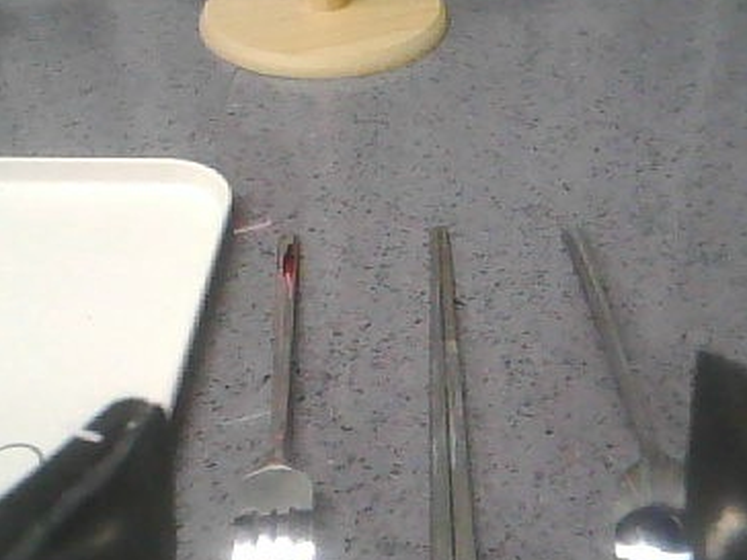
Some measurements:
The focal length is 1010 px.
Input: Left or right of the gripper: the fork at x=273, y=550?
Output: My answer: left.
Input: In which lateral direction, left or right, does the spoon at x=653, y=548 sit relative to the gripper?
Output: Right, judging by the image.
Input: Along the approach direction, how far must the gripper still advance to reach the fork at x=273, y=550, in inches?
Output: 6.0 inches or so.
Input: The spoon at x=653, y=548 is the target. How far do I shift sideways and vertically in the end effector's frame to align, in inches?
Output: It's 2.7 inches to the right and 5.5 inches down in the gripper's frame.
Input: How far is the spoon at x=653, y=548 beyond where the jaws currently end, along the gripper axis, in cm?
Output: 15.4 centimeters along the approach axis.
